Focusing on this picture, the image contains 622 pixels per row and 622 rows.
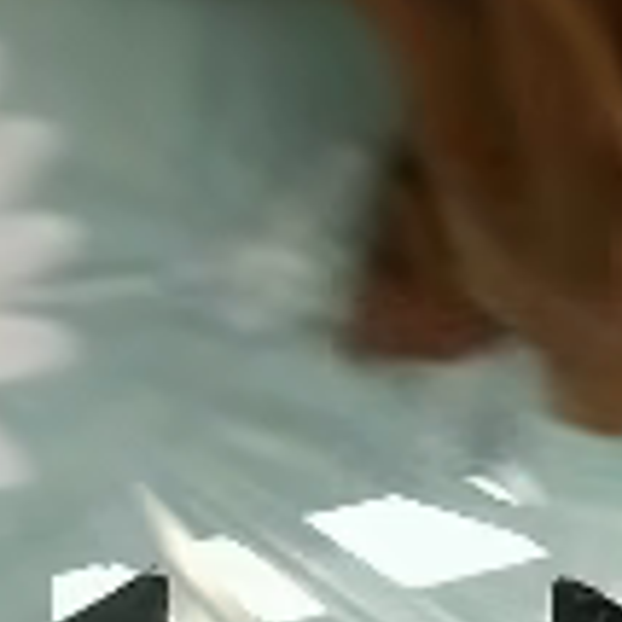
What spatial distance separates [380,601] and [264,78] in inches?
5.00

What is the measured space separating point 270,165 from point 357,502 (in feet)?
0.268

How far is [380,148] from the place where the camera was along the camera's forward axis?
0.290m

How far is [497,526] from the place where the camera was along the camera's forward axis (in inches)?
13.38

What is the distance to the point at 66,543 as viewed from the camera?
274 millimetres

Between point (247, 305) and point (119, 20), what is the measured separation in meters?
0.062

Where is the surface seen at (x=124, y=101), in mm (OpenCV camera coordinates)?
(-33, -38, 257)

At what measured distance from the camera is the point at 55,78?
0.249 m

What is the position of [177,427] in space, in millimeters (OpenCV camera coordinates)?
(-27, 23, 281)

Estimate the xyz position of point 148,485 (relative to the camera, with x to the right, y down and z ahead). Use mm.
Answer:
(-33, 35, 280)

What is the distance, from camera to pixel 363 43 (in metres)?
0.281

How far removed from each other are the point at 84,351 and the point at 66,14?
0.061m

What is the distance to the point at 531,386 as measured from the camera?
33.3cm

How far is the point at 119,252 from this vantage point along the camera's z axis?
264 mm

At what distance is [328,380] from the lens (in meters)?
0.299

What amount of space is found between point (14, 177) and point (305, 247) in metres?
0.063

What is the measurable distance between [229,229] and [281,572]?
0.080 m

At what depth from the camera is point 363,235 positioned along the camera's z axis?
293 mm
